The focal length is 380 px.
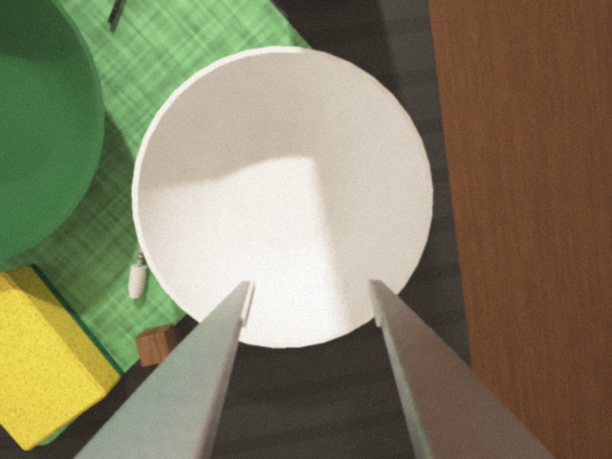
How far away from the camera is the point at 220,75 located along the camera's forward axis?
0.729 feet

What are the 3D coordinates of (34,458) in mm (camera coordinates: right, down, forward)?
(-204, 173, 289)

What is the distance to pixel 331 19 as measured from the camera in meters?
0.270

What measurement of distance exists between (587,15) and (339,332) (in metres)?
1.190

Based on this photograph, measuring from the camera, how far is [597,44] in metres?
0.987

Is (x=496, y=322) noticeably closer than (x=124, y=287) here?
No

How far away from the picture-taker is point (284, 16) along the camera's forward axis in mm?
268

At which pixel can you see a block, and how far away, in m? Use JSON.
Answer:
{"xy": [156, 344], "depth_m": 0.263}

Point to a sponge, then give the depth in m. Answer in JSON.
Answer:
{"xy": [46, 359], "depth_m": 0.248}

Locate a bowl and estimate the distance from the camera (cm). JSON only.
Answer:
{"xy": [282, 192], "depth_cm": 27.4}

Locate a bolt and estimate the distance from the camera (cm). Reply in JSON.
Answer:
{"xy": [114, 11], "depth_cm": 25.6}

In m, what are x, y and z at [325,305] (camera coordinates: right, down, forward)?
(0.013, 0.051, 0.257)

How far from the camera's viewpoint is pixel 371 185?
0.873 ft

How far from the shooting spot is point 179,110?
0.225 meters

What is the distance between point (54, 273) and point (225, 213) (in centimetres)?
13.0

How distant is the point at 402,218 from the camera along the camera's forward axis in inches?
9.85

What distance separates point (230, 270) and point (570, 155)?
3.546ft

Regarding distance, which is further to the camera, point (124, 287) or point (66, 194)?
point (124, 287)

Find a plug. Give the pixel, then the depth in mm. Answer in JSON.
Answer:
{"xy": [137, 276], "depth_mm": 268}

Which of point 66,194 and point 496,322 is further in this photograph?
point 496,322

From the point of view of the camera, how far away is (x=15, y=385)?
0.249 meters

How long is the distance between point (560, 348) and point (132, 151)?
1210 millimetres
